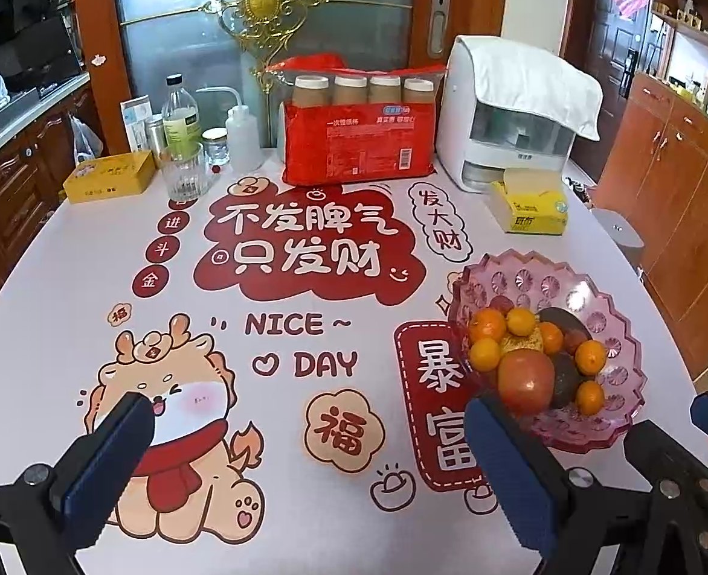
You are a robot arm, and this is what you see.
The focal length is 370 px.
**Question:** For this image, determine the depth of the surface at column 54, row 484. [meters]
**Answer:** Maybe 0.053 m.

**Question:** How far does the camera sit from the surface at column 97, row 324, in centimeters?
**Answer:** 39.5 cm or so.

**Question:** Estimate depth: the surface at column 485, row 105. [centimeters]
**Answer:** I'd estimate 54.4 cm.

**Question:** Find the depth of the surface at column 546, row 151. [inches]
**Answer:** Roughly 23.9 in.

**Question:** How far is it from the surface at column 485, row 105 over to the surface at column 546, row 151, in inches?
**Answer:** Straight line: 6.5 in.

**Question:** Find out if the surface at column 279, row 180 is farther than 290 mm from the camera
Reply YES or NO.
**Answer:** YES

